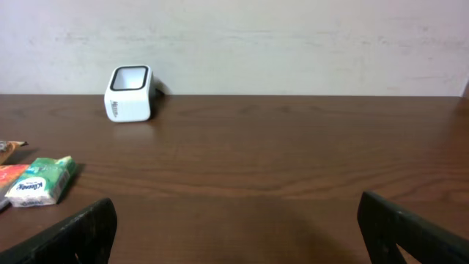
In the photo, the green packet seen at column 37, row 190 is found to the left of the gripper.
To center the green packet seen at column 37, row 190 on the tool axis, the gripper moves 24.8 cm to the left and 12.0 cm down.
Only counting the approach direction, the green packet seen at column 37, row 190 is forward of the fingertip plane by 16.6 cm.
